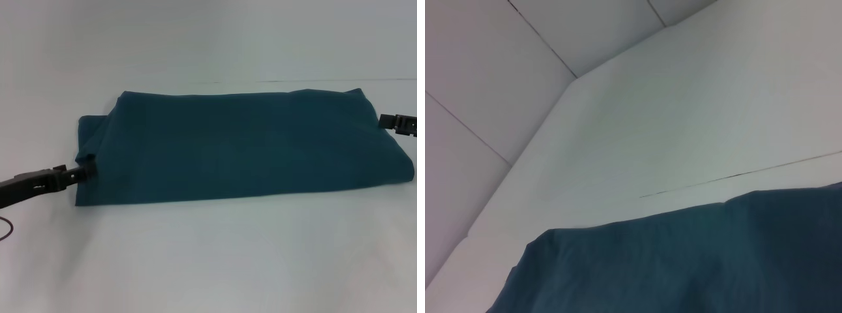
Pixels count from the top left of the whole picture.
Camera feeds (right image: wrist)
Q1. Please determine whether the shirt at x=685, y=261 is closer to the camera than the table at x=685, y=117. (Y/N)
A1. Y

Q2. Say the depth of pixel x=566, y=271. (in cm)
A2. 53.9 cm from the camera.

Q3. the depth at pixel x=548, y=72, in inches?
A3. I'd estimate 47.0 in.

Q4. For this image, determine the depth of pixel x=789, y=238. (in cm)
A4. Roughly 34.5 cm from the viewpoint.

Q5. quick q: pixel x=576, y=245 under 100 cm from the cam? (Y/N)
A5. Y

